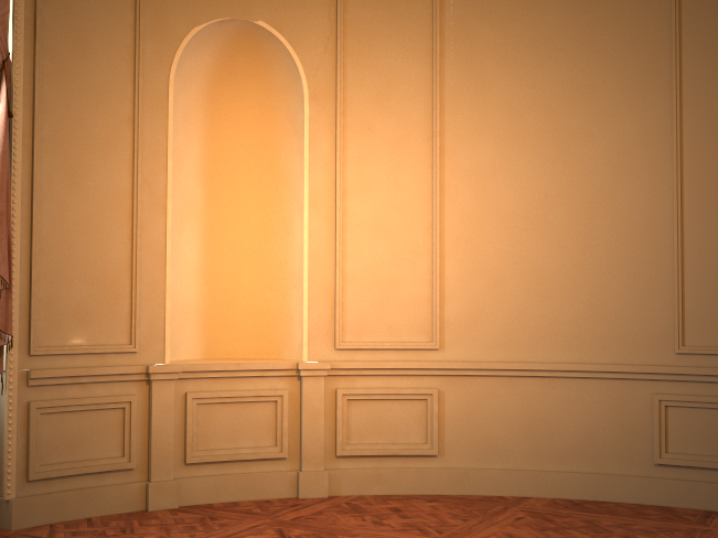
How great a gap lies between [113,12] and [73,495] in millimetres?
2916

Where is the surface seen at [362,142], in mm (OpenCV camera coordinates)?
(21, -856, 6629)

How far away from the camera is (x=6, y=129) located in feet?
17.6

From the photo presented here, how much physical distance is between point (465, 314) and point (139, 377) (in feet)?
7.23

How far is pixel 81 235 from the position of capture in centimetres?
577

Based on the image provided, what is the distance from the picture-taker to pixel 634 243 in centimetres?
644

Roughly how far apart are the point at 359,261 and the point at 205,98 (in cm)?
156

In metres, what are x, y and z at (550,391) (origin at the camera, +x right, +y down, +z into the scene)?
(1.27, 0.82, 6.55)

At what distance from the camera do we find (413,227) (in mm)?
6652

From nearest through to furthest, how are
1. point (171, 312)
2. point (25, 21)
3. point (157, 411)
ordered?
point (25, 21)
point (157, 411)
point (171, 312)

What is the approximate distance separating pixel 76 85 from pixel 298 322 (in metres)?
2.09

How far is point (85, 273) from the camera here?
5786 mm

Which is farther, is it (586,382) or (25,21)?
(586,382)

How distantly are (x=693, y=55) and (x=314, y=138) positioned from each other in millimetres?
2492

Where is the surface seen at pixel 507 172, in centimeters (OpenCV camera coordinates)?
(100, -65, 665)

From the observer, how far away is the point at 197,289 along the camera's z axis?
262 inches

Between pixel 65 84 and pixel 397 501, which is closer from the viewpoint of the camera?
pixel 65 84

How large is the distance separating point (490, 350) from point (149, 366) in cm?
227

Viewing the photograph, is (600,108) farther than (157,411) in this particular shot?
Yes

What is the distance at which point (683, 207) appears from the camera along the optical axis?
20.8 ft

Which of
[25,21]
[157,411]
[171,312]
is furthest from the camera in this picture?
[171,312]

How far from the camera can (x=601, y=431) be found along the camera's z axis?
647cm

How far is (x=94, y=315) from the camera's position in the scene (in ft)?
19.1
